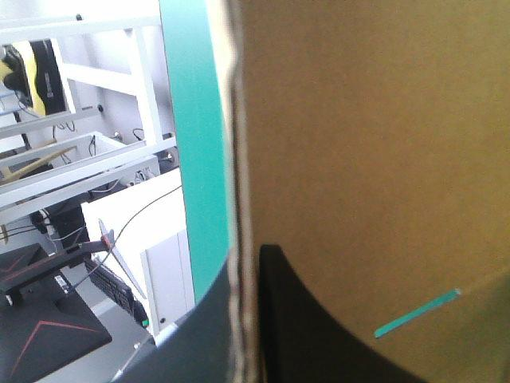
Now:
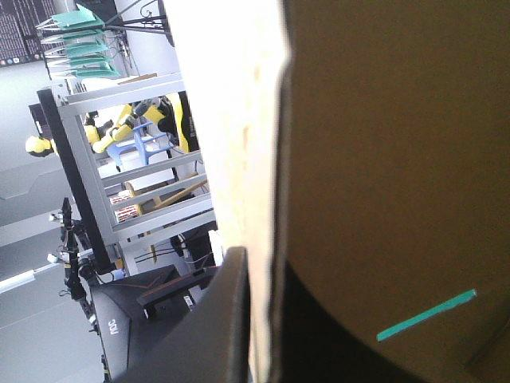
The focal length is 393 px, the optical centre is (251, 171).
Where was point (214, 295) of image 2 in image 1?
on the gripper
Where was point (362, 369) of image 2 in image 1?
on the gripper
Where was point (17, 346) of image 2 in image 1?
out of view
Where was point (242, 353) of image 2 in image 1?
on the gripper
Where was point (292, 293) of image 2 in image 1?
on the gripper
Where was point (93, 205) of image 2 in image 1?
out of view
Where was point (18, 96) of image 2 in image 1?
out of view
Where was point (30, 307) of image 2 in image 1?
out of view
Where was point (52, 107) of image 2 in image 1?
out of view
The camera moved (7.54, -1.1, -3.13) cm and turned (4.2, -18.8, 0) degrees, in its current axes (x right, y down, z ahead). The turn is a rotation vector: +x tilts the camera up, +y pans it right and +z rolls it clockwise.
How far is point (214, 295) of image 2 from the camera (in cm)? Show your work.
In image 1: it moves with the camera, so can't triangulate
Depth by eye: about 8.8 cm
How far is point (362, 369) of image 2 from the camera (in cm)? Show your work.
In image 1: it moves with the camera, so can't triangulate
Depth by eye: about 6.0 cm
